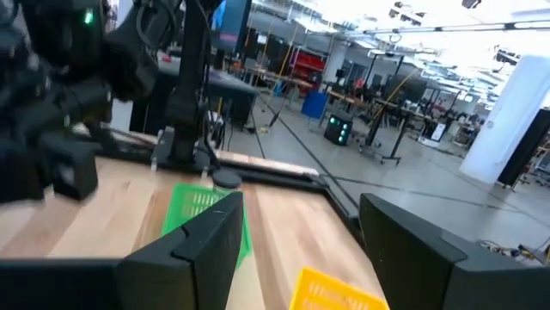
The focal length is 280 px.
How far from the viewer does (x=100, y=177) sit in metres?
0.51

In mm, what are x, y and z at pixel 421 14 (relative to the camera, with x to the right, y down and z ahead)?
(2483, -2396, 4694)

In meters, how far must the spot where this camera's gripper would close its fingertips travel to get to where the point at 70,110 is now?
0.26

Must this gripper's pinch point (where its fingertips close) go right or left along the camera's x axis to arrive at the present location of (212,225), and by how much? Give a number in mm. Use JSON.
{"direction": "left", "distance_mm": 28}

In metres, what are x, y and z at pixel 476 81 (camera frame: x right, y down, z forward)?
(3.530, -1.301, 4.848)

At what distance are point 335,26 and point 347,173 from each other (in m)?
2.87

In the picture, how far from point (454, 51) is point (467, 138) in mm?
1639

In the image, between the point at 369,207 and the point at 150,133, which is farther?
the point at 150,133

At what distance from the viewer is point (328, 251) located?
509 millimetres

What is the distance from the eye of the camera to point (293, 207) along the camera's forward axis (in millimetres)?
625

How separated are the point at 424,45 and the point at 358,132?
1.86 m

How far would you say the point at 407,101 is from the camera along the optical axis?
4.42 metres

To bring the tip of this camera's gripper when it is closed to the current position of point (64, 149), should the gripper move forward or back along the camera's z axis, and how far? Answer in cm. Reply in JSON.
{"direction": "forward", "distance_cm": 9.5}

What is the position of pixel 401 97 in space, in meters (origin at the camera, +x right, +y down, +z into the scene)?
(1.974, -0.903, 4.334)

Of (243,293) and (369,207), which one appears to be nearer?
(369,207)

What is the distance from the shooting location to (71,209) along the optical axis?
1.349 feet

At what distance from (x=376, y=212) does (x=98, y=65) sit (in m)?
0.31

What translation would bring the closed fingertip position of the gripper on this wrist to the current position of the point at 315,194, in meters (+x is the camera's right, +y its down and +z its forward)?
(0.095, 0.081, 0.615)

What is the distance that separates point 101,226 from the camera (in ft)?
1.31

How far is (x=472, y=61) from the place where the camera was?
4.73 metres

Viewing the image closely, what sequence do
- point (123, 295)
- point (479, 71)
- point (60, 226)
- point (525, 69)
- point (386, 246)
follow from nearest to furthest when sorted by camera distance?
point (123, 295) < point (386, 246) < point (60, 226) < point (525, 69) < point (479, 71)

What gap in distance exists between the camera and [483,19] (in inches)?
170.45

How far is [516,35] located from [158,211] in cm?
595.4

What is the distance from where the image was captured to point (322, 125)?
575.8cm

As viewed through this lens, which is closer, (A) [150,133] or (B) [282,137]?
(A) [150,133]

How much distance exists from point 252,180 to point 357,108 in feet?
16.10

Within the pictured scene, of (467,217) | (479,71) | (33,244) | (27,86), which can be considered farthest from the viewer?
(479,71)
